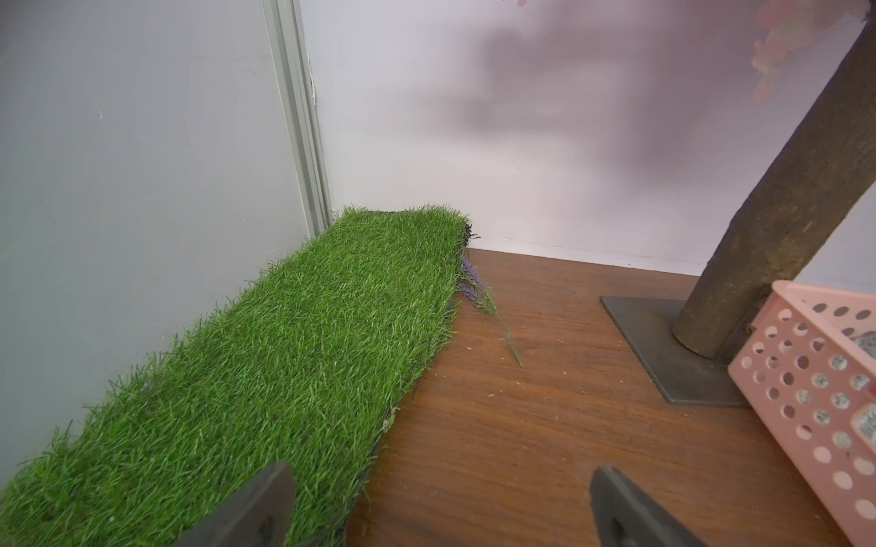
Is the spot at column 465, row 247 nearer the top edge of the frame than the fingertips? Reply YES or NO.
YES
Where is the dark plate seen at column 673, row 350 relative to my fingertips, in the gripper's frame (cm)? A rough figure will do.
right by 23 centimetres, down by 10 centimetres, forward by 18 centimetres
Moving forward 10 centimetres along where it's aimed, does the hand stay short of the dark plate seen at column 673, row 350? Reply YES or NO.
YES
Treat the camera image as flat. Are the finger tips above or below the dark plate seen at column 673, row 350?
below
